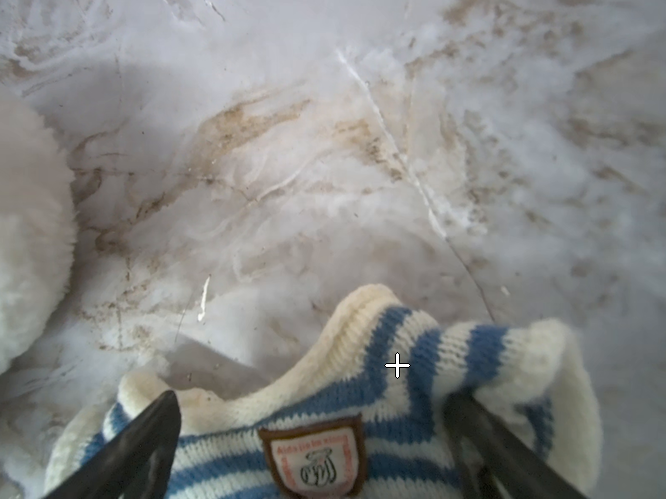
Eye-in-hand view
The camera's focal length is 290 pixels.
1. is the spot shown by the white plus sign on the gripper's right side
Yes.
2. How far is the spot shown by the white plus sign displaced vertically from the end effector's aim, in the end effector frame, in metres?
up by 0.014
